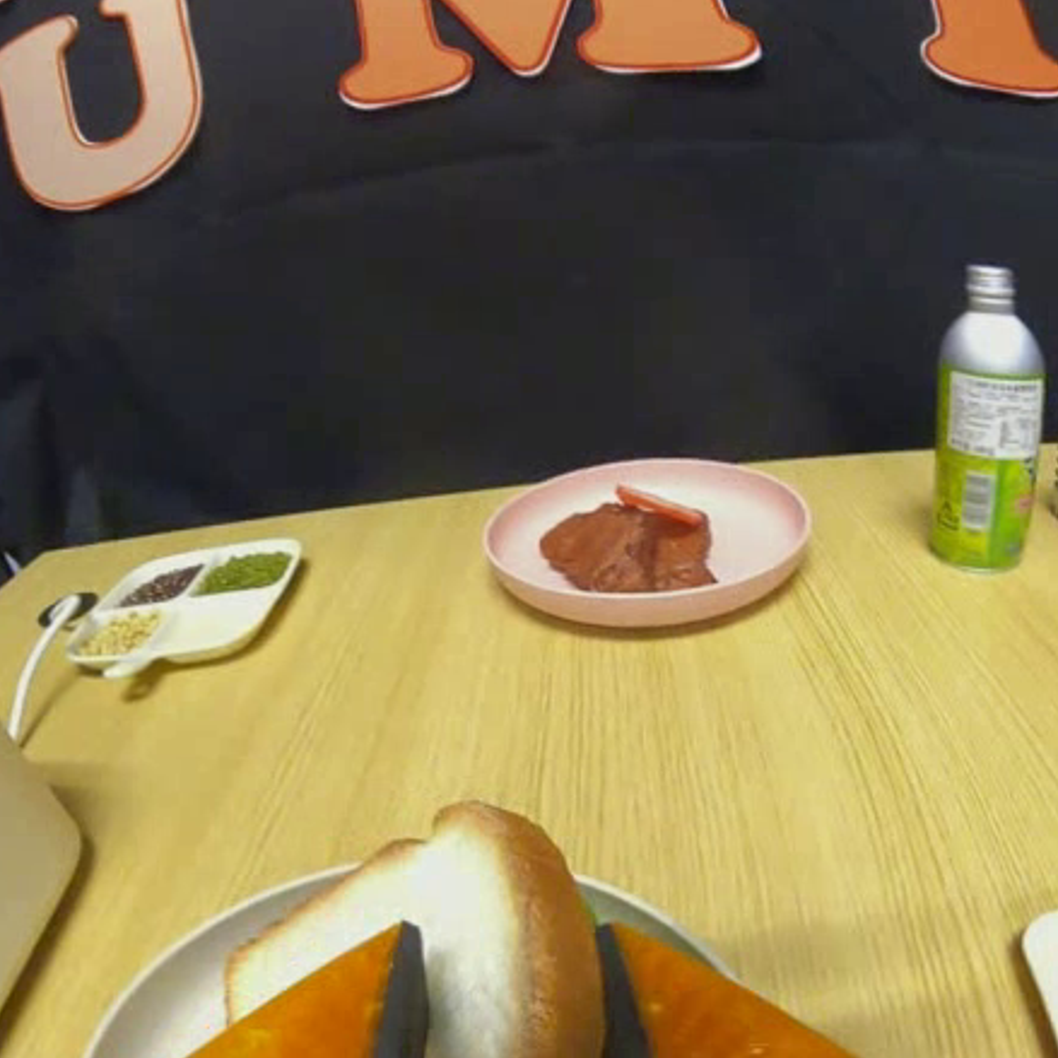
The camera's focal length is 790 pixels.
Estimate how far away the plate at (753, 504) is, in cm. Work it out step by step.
Physical span: about 21.1 cm
Edges: (485, 543), (806, 543)
Span in pixels = 806 - 485 = 321 px
Distance from the camera = focal length * physical span / span in pixels = 790 * 21.1 / 321 = 51.9 cm
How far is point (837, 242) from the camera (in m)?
0.578
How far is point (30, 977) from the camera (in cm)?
24.8
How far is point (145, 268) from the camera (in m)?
0.718
